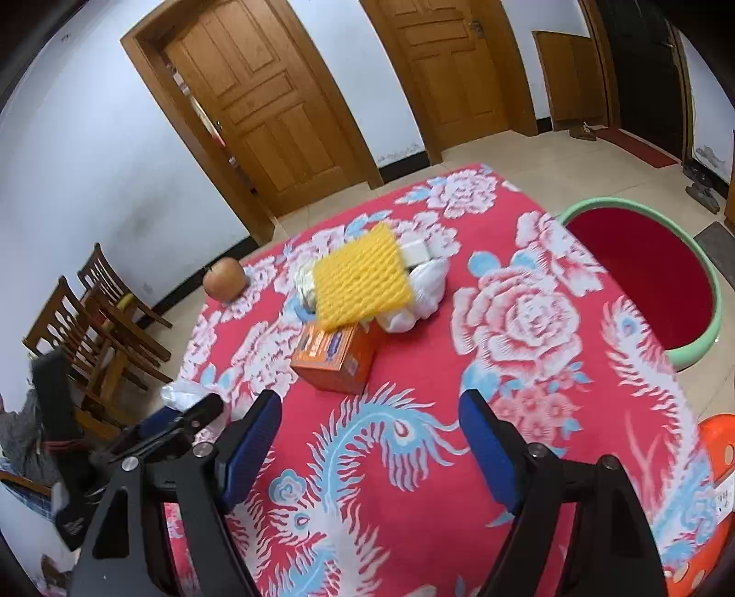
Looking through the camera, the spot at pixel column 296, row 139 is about 1627 mm away.
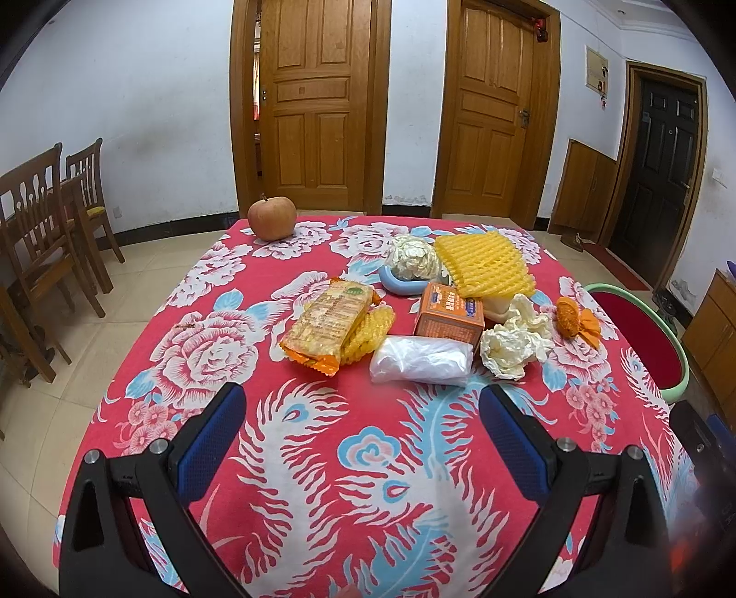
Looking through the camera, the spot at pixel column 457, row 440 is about 162 mm away.
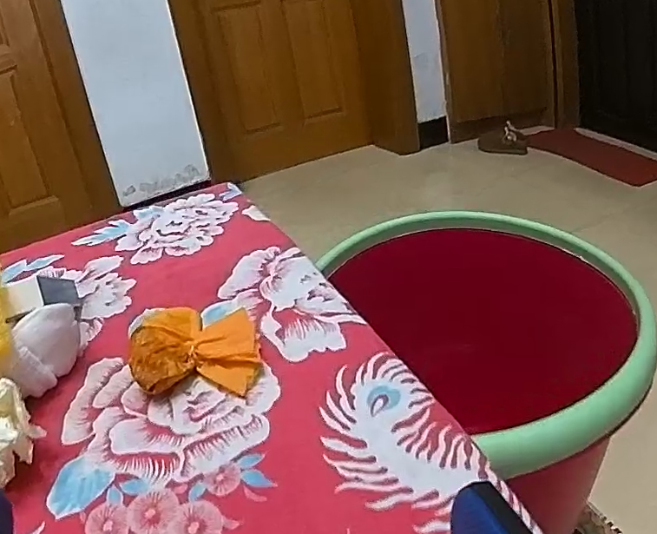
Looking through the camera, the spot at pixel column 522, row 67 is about 2481 mm away.
